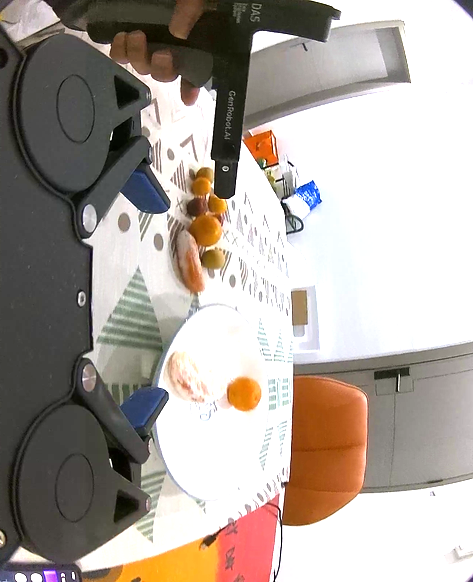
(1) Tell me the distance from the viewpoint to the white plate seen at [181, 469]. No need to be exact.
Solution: 207 millimetres.
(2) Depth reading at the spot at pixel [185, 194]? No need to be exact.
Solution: 317 millimetres.
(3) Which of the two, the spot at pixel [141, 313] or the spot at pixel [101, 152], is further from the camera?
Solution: The spot at pixel [141, 313].
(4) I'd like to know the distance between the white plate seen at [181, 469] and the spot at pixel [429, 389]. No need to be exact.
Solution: 1661 millimetres.
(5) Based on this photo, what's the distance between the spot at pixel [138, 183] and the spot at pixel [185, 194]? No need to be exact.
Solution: 233 millimetres.
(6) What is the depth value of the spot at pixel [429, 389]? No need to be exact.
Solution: 1252 millimetres.
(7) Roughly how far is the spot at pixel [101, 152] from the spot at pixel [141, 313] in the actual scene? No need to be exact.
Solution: 188 millimetres.
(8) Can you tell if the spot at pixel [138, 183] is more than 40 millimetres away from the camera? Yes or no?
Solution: Yes.
